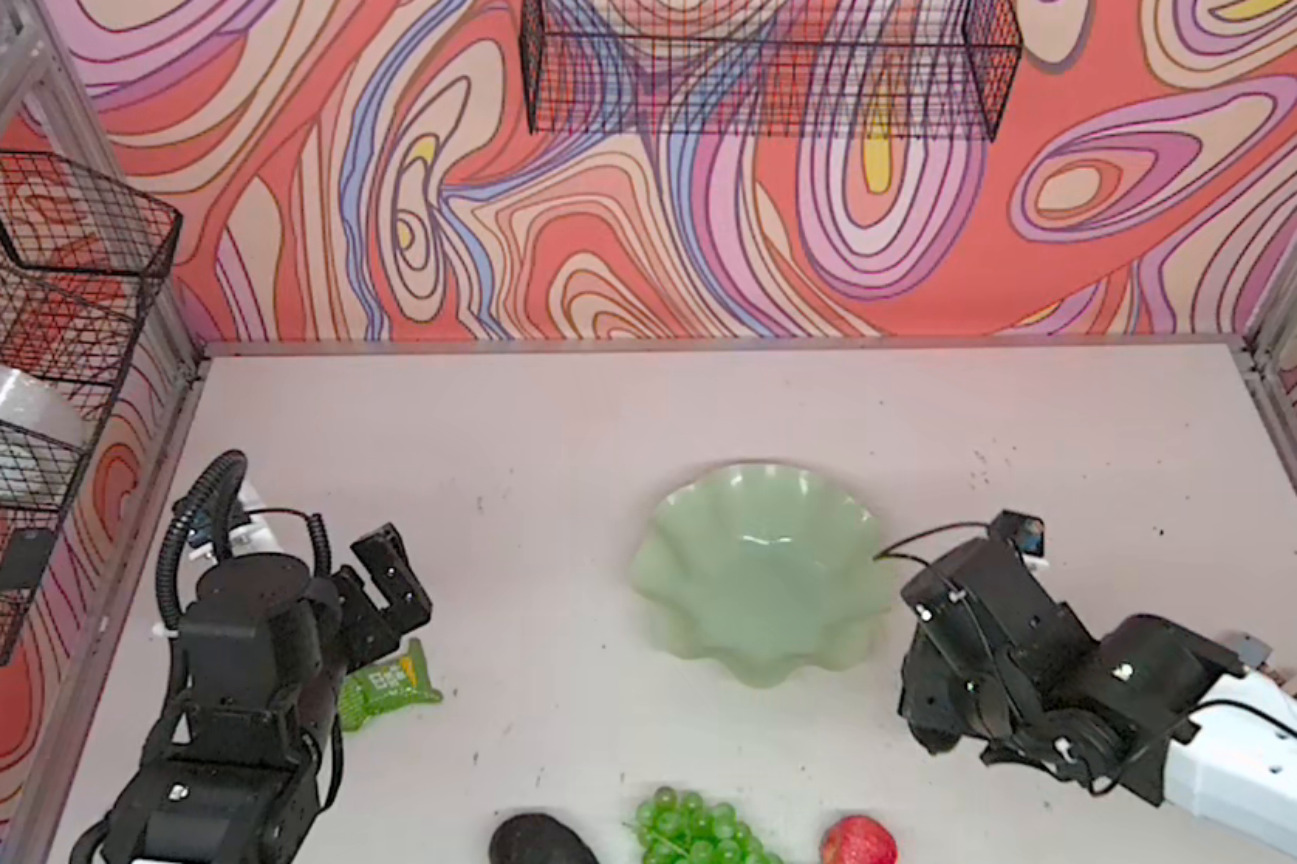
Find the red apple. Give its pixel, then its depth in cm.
(858, 852), 83.4 cm
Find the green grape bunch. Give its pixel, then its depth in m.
(698, 847), 0.827 m
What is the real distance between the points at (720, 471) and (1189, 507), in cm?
46.5
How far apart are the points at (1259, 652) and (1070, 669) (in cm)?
47.2
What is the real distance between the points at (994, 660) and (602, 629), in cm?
46.0
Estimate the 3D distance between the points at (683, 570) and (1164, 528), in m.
0.471
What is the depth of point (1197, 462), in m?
1.148
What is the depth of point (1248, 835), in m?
0.531
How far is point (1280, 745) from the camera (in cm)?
51.7
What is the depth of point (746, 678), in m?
0.907
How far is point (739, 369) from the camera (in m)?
1.277
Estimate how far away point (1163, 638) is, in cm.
57.5
